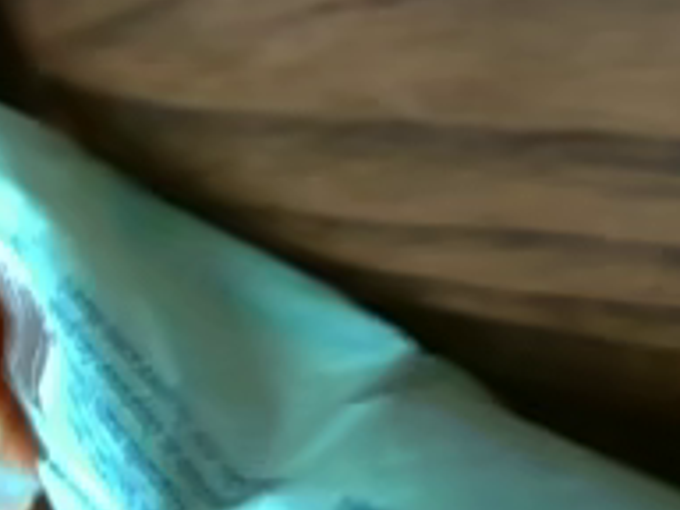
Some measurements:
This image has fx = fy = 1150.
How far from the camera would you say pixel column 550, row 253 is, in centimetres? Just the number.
8.8

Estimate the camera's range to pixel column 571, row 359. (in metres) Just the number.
0.091

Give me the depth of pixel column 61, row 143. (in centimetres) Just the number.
12.8

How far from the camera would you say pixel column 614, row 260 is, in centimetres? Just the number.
8.3

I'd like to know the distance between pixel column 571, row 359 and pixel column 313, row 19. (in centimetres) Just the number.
3.7

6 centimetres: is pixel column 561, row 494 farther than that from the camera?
Yes.

